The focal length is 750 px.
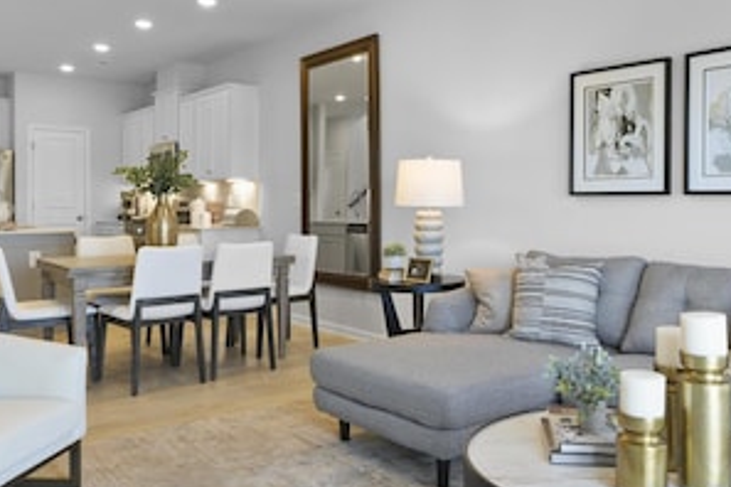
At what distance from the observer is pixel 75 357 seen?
2.96 metres

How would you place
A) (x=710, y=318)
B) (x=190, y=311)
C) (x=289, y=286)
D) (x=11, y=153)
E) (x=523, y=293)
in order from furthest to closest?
(x=11, y=153), (x=289, y=286), (x=190, y=311), (x=523, y=293), (x=710, y=318)

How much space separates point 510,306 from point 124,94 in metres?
7.27

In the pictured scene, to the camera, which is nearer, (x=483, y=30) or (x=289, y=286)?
(x=483, y=30)

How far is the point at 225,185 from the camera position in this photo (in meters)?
8.02

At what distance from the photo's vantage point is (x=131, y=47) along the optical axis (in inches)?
301

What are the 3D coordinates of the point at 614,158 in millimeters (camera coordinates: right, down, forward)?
(1409, -483, 4125)

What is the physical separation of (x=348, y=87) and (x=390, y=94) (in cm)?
59

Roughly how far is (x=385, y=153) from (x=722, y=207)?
280cm

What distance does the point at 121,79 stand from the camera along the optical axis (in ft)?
31.1

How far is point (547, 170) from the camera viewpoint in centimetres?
456

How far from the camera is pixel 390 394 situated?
10.6 feet

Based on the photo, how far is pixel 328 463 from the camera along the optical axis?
3360mm

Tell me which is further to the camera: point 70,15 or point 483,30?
point 70,15

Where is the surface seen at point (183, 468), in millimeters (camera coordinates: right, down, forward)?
(-773, 961, 3339)

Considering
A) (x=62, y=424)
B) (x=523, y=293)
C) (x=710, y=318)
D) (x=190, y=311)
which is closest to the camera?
(x=710, y=318)

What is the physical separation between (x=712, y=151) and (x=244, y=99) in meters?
4.77

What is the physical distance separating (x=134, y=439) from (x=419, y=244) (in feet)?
6.80

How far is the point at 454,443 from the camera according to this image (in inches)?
118

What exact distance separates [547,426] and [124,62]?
7.38 meters

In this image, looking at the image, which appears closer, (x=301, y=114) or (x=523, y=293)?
(x=523, y=293)

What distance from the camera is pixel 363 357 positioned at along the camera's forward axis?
3469mm

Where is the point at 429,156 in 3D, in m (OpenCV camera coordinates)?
(0.48, -0.65, 5.43)
